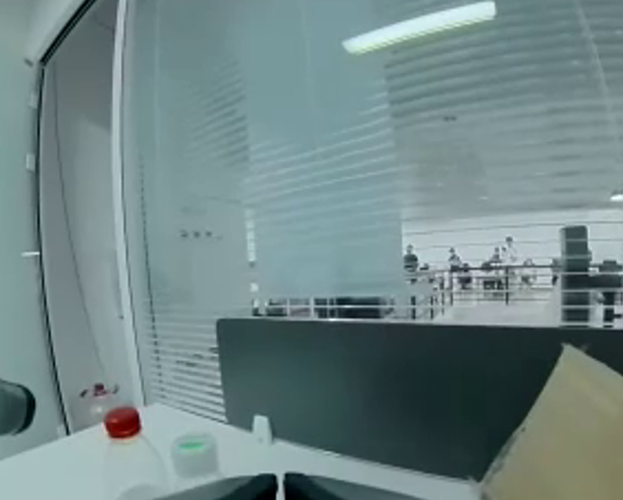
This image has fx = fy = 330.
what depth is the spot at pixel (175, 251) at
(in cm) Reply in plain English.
Seen from the camera, the spot at pixel (175, 251) lies at a depth of 82.2 cm.

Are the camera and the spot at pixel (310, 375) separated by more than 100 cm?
no

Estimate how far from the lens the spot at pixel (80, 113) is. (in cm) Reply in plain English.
In this image, the depth of the spot at pixel (80, 113) is roughly 188.2 cm.

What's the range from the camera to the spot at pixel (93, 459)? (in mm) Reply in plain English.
From the viewpoint of this photo, the spot at pixel (93, 459) is 485 mm away.

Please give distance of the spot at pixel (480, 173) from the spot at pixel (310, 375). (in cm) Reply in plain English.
Measured in 3D, the distance from the spot at pixel (480, 173) to the spot at pixel (310, 375) is 42.8 cm.

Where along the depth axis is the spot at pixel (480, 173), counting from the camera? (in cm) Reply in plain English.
The distance between the lens and the spot at pixel (480, 173) is 49.5 cm.

